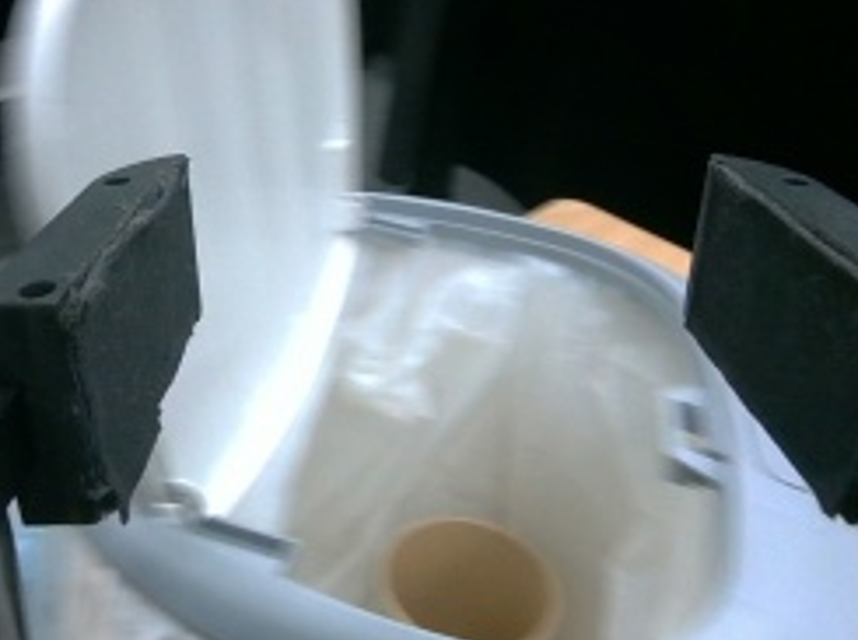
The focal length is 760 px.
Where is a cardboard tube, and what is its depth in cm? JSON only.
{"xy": [474, 582], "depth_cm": 32.3}
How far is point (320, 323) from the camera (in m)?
0.262
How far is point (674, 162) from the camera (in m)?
1.359
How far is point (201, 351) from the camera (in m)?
0.195
